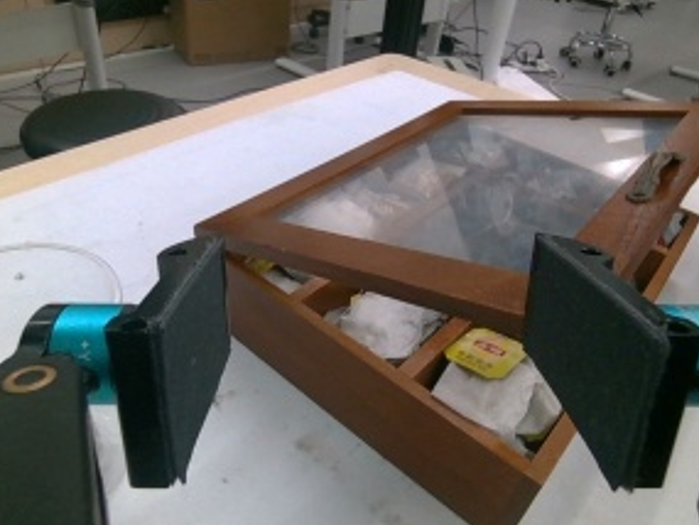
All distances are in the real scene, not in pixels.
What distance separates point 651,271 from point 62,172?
433 mm

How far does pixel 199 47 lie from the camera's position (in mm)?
2590

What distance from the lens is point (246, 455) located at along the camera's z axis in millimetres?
241

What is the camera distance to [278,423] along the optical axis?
0.26m

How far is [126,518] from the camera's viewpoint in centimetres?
21.2

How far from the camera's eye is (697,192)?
1.657 feet

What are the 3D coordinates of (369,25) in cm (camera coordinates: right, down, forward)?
(8.6, -106.5, 240.4)

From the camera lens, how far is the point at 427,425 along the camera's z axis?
0.21m

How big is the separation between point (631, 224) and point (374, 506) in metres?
0.16

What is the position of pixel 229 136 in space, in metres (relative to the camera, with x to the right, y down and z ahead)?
(-0.112, -0.117, 0.493)

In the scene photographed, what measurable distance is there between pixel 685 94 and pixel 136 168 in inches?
129.13

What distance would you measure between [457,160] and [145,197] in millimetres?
230

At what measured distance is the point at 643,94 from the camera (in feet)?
9.28

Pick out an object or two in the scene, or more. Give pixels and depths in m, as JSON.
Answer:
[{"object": "box", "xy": [388, 415], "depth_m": 0.230}]

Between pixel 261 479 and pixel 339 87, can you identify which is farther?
pixel 339 87

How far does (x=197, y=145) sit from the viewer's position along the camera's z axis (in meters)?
0.47

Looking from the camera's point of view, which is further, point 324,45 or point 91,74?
point 324,45

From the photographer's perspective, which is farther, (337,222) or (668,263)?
(668,263)
